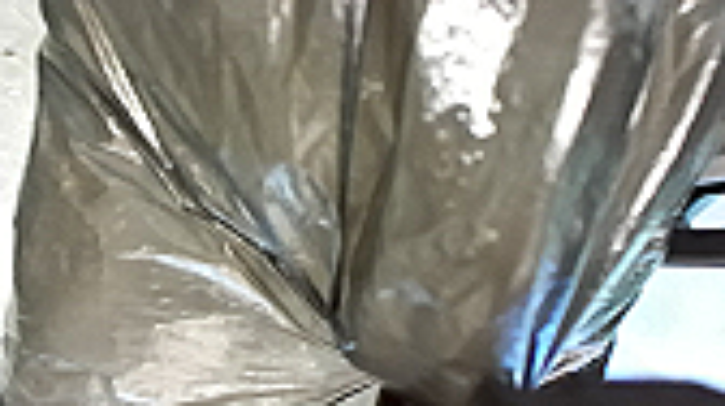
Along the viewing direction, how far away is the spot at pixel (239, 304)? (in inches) That's 5 inches.
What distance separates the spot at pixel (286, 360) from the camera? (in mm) About 141 millimeters from the camera.
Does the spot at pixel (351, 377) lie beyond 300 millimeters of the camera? No
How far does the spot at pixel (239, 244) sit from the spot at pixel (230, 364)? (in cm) About 5 centimeters, straight-line.
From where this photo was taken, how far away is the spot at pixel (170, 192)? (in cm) Roughly 14 centimeters.
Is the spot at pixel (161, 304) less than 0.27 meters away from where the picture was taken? Yes
